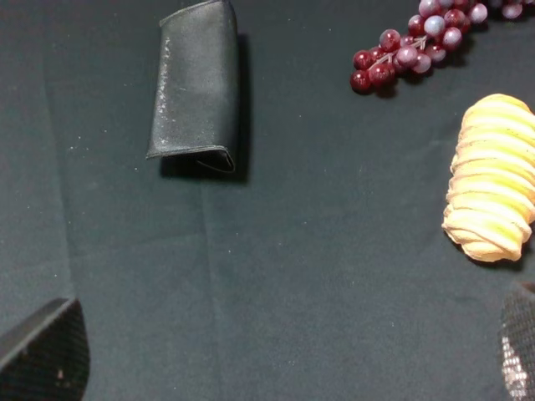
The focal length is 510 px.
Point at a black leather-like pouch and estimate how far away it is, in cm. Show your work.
Position in the image: (196, 104)
Edges: (158, 79), (238, 87)
Apparent span = √((238 − 158)² + (87 − 79)²) = 80 px
Real span ≈ 7.0 cm
Distance from the camera = focal length × real span ÷ apparent span = 510 × 7.0 ÷ 80 = 44.6 cm
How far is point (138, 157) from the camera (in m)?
0.429
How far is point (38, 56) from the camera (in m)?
0.494
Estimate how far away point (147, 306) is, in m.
0.361
